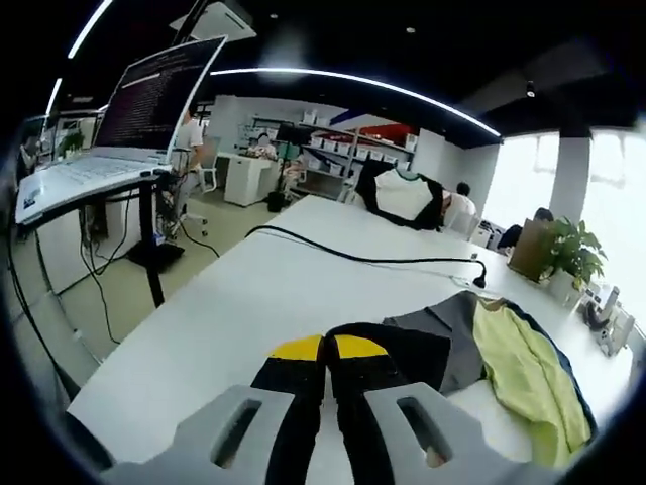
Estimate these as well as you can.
(1) Using depth, how far is the point at column 454, row 101 from the point at column 210, row 327?
Solution: 14.1 ft
(2) Using depth, how far is the point at column 462, row 168 from the point at column 385, row 150?
Solution: 7.0 ft
(3) Using depth, how far is the point at column 289, row 340 from the point at column 344, row 132?
Solution: 17.2 ft
(4) Estimate the distance between the camera and the point at column 462, row 168.
Solution: 14.6 ft
